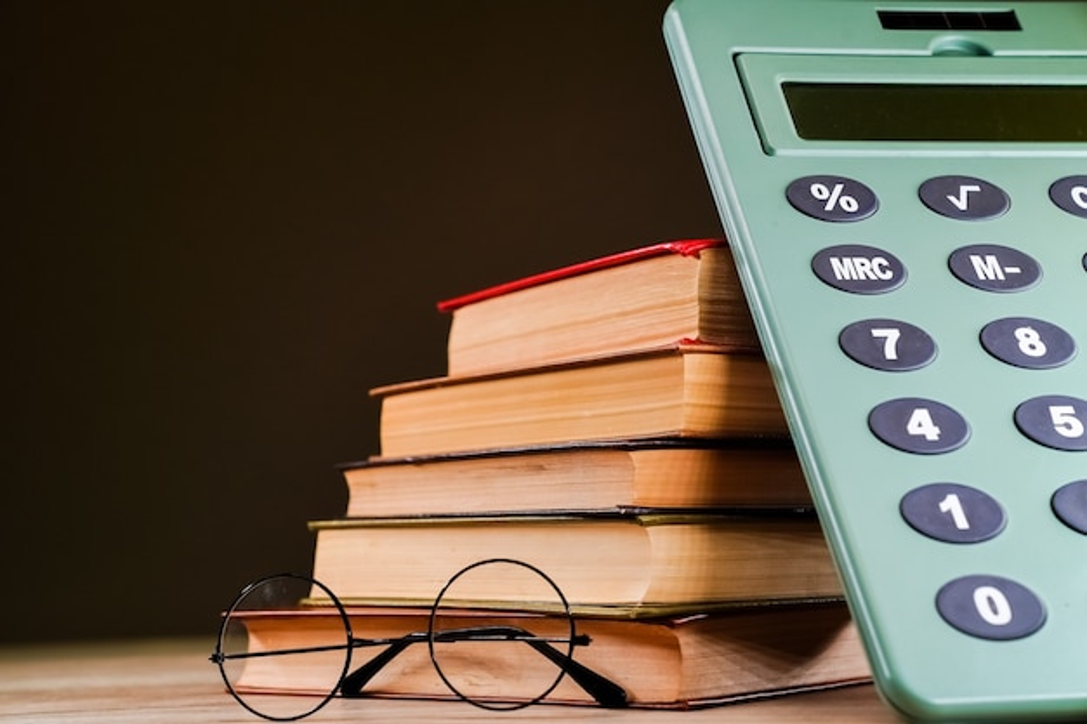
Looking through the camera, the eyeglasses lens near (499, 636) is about 29.8 inches away.
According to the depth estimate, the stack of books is 30.0 inches from the camera.
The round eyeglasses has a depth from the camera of 29.7 inches.
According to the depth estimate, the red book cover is 31.7 inches from the camera.
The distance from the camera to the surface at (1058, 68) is 32.9 inches.
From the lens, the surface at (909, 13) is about 33.5 inches away.
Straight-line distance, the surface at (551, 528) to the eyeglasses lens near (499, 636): 1.7 inches.
